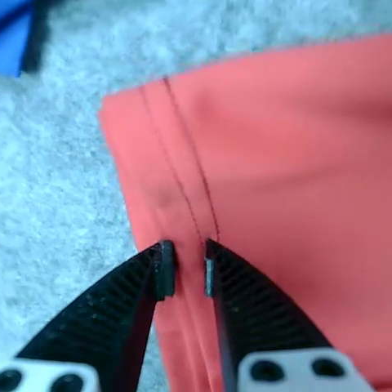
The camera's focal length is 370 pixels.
[request] From the camera, how far is the red shirt at [305, 187]? In mm, please. A rough figure will do.
[reply] 128 mm
[request] How far from the camera would you say the spot at pixel [63, 295] is? In mm, please. A rough figure will do.
[reply] 142 mm
[request] how far the red shirt at [305, 187] from the spot at pixel [141, 15]
In mm, please. A rough figure will do.
[reply] 77 mm
